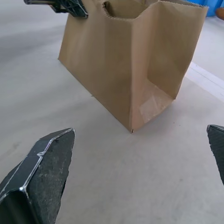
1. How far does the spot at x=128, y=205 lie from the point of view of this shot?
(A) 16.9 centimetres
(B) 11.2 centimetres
(A)
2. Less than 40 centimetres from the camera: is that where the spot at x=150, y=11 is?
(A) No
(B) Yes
(B)
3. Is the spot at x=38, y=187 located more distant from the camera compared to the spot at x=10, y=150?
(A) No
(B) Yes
(A)
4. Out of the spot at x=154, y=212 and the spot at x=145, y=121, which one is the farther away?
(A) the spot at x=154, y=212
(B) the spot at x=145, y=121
(B)
